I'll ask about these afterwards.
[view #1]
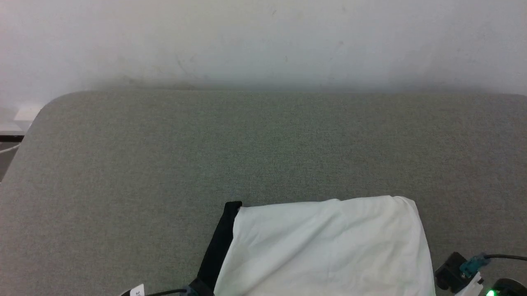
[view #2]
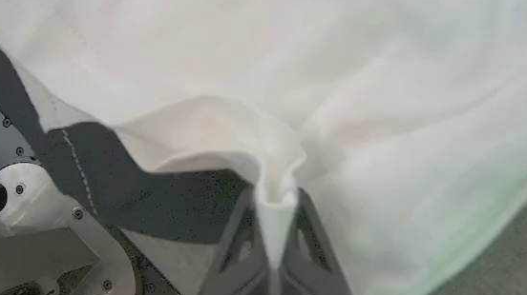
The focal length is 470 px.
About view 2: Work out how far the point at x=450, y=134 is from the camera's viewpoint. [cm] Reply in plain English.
Maybe 13.1 centimetres.
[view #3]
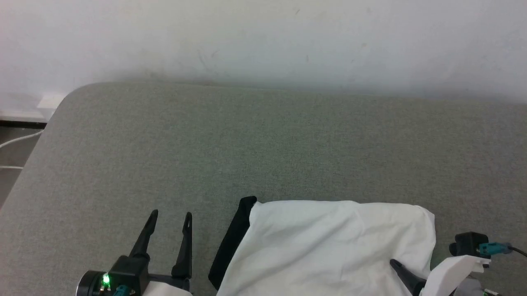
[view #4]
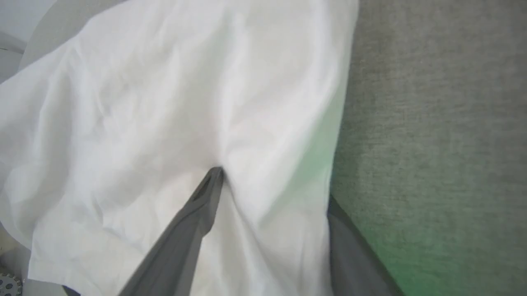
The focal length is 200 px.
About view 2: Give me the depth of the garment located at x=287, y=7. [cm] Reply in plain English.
About 15.9 centimetres.
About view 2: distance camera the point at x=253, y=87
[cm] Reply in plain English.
Close to 15.8 centimetres.
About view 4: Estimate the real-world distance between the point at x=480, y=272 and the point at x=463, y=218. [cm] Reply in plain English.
That's roughly 1.8 centimetres.
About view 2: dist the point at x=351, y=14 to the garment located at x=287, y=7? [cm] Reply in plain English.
About 2.3 centimetres apart.
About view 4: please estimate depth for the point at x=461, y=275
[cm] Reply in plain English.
6.3 centimetres.
